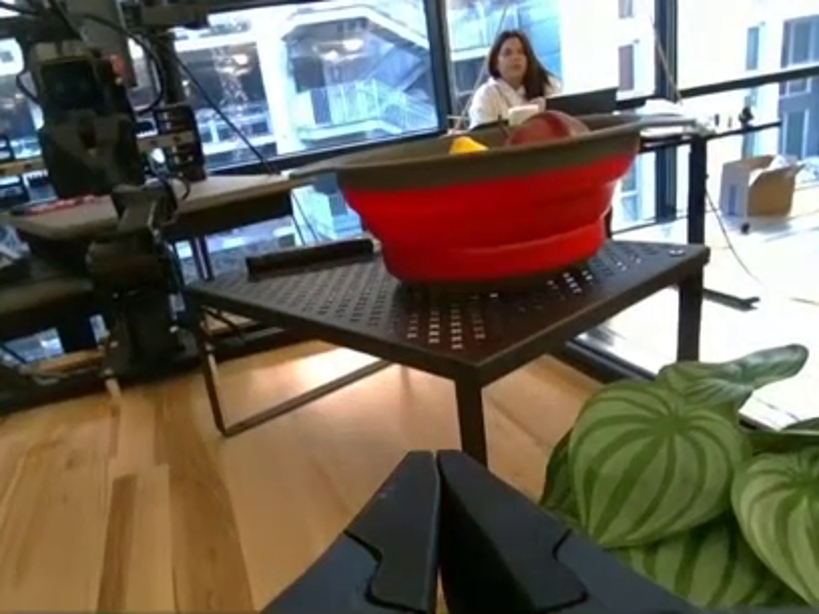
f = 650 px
Prompt: To centre the green striped-leaf plant located at (657, 452) in the frame, would a left or right pan of the camera help?
Response: right

Prompt: If the image's left-right axis were reversed, which side of the leafy plant located at (785, 518) would the green striped-leaf plant located at (657, 452) be on: right or left?
Response: right

